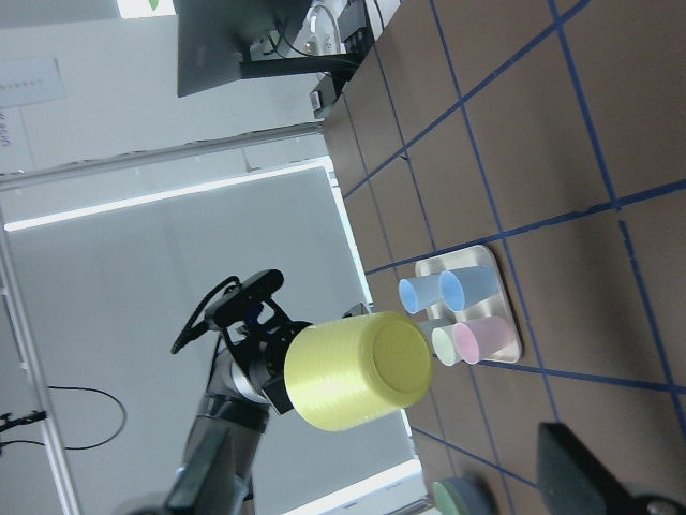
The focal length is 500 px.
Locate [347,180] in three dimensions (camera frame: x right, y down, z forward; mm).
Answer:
(7, -222, 1440)

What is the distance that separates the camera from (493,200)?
84.5 centimetres

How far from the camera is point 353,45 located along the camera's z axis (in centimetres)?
130.8

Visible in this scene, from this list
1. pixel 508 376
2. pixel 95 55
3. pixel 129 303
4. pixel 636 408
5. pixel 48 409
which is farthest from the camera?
pixel 95 55

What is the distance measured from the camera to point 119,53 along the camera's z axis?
8.355 ft

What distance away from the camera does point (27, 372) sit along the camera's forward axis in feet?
4.020

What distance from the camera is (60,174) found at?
4.363 ft

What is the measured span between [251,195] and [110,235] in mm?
695

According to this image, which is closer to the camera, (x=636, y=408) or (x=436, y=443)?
(x=636, y=408)

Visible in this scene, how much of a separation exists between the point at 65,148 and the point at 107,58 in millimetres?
520

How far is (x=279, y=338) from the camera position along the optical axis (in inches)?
19.56

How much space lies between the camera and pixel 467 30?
0.792m

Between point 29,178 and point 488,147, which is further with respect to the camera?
point 29,178

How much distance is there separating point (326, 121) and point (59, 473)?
116.7 centimetres

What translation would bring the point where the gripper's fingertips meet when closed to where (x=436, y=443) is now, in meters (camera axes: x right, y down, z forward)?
(0.235, 0.444, 1.184)

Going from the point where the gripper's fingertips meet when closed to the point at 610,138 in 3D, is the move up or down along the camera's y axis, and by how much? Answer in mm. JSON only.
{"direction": "up", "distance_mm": 201}

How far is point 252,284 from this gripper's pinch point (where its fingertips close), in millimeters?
376

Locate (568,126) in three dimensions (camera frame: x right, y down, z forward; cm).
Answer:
(29.4, -17.3, 65.7)

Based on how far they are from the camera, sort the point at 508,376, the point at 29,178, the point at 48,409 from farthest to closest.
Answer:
the point at 29,178 > the point at 48,409 > the point at 508,376

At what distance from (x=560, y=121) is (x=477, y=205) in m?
0.245

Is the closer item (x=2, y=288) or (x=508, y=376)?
(x=508, y=376)

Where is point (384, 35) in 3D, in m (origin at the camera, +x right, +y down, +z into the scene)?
(0.081, -0.461, 1.038)

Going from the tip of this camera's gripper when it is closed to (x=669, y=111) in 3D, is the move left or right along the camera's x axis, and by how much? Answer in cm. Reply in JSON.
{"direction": "right", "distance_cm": 33.2}

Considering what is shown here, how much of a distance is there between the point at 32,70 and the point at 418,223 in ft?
7.485

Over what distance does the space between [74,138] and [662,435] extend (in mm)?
2608

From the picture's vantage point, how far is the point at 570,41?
61.9 cm

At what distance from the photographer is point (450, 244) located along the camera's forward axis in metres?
1.008
